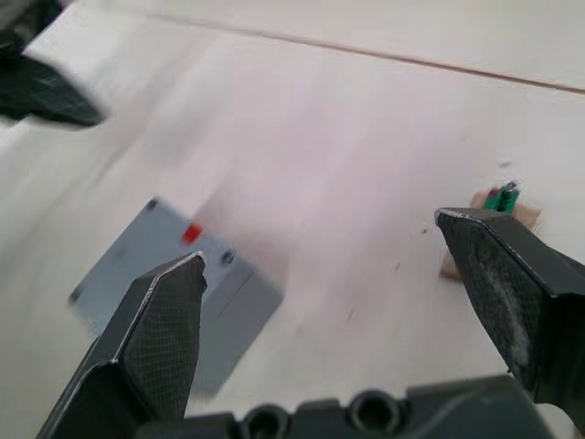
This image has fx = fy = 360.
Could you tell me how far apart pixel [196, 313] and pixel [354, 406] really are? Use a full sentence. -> The straight-line distance between pixel [196, 313] and pixel [354, 406] is 52 mm.
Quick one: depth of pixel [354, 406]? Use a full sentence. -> Measured from the camera, pixel [354, 406] is 54 mm away.
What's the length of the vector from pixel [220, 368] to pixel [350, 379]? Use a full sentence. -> Measured point to point, pixel [220, 368] and pixel [350, 379] are 61 mm apart.
